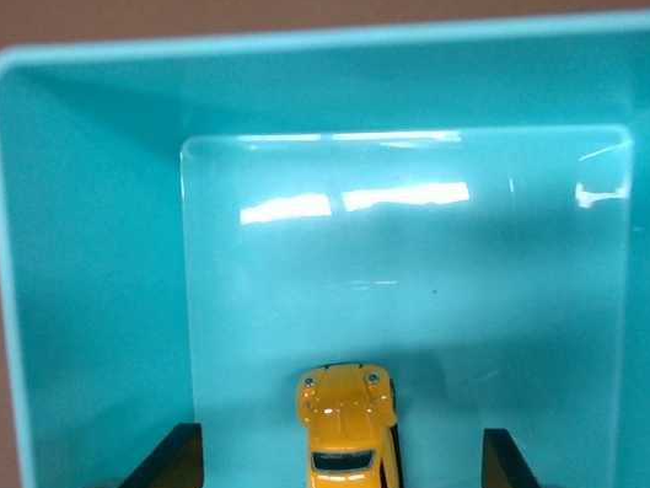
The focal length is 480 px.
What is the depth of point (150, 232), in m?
0.227
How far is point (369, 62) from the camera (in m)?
0.144
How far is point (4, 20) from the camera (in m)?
0.256
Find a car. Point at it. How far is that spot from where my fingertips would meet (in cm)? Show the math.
Where the fingertips would meet: at (343, 455), depth ≈ 16.4 cm
Car: at (350, 467), depth ≈ 22.0 cm
Forward = object depth − fingertip depth = 22.0 − 16.4 = 5.6 cm
Right of the fingertips ≈ 0.0 cm
Down from the fingertips ≈ 2.7 cm
Total distance = √(forward² + right² + down²) = √(5.6² + 0.0² + 2.7²) = 6.2 cm
